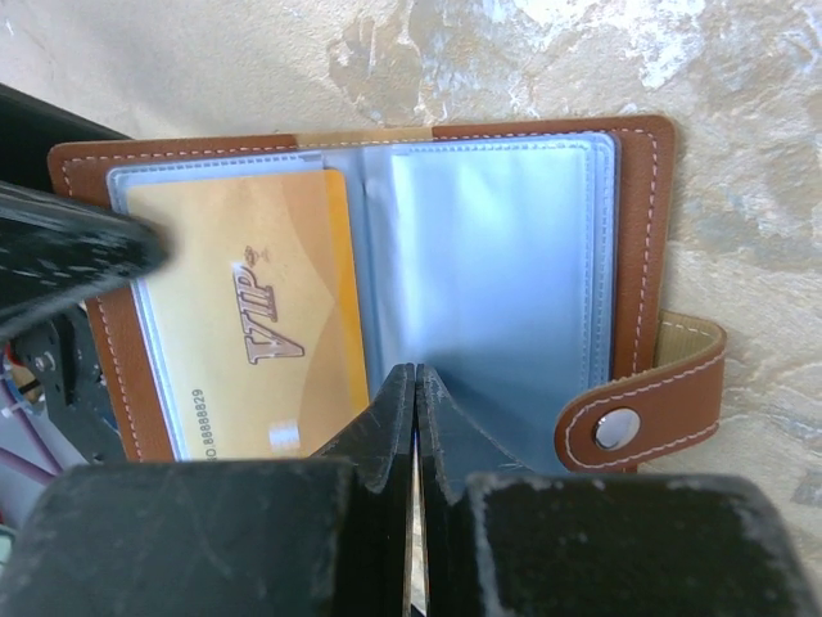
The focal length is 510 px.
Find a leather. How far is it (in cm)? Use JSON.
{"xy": [681, 388], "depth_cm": 10.1}
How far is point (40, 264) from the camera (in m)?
0.111
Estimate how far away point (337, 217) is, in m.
0.133
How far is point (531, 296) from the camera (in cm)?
12.3
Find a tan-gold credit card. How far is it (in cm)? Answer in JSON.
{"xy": [249, 314], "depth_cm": 13.6}
